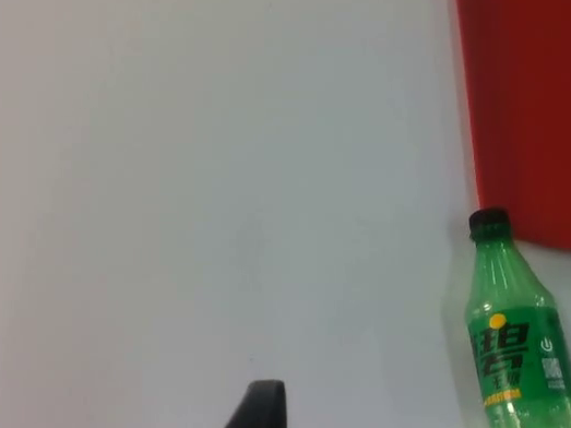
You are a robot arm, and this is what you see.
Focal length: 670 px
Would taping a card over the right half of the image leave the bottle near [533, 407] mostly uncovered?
no
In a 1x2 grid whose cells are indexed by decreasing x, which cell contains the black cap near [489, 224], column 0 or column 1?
column 0
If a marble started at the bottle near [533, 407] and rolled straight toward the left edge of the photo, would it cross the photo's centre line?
yes
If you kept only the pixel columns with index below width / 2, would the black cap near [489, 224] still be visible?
no
